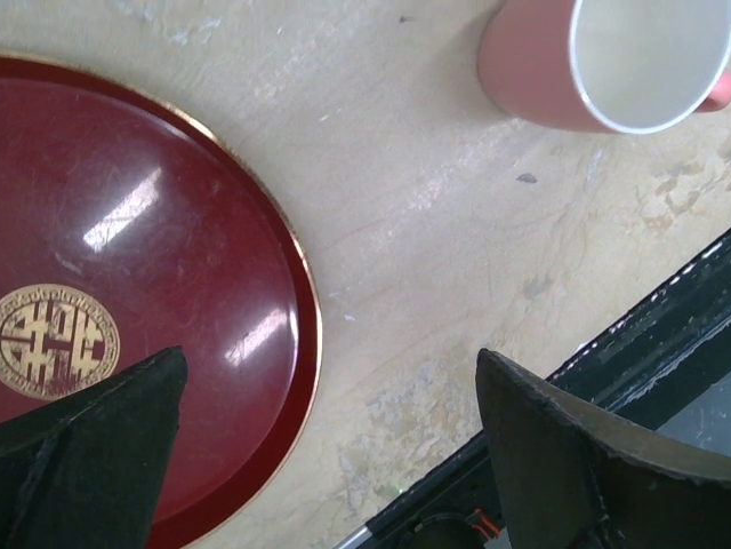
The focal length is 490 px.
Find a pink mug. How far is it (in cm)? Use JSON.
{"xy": [596, 65], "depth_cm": 28.4}
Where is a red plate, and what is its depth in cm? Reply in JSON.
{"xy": [81, 243], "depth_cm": 26.5}
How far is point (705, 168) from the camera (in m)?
0.35
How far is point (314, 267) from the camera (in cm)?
30.4
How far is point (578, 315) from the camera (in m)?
0.36
